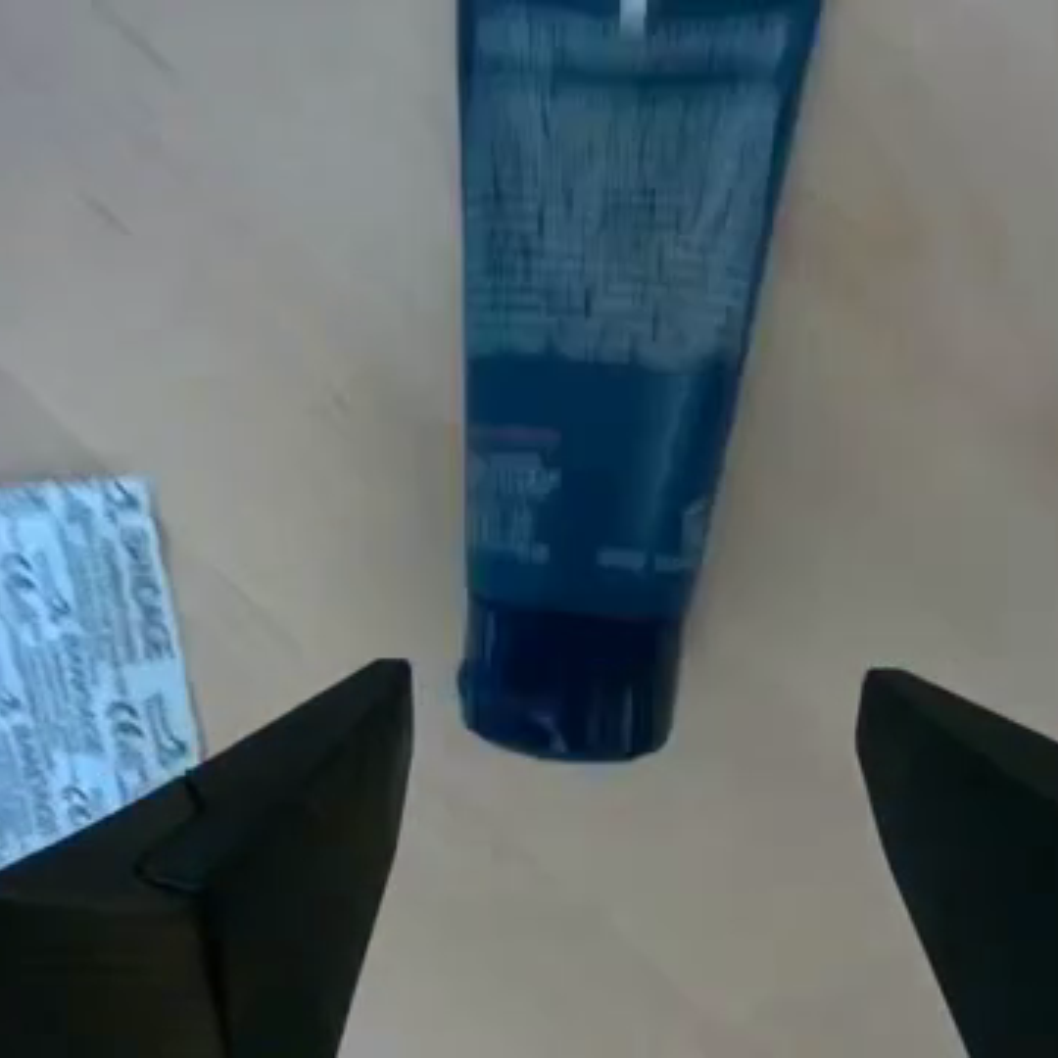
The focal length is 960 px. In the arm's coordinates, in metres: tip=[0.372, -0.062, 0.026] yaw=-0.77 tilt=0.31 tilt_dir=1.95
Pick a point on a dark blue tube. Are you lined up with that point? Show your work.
Dark blue tube: pixel (627, 101)
Spot straight below the gripper: (659, 658)
Error right in the picture: about -0.005 m
Error up in the picture: about 0.069 m
Picture right, in the arm's axes = (cos(yaw), sin(yaw)) = (cos(-0.77), sin(-0.77)) = (0.718, -0.696)
Picture up, in the arm's axes = (-sin(yaw), cos(yaw)) = (0.696, 0.718)
Move = error right * picture right + error up * picture up = -0.005 * (0.718, -0.696) + 0.069 * (0.696, 0.718) = (0.044, 0.053) m
New position = tip + move = (0.372, -0.062) + (0.044, 0.053) = (0.416, -0.009) m
Length of the move = sqrt(0.044^2 + 0.053^2) = 0.069 m
Lined up (within 0.02 m)? 0.069 >= 0.02, so no
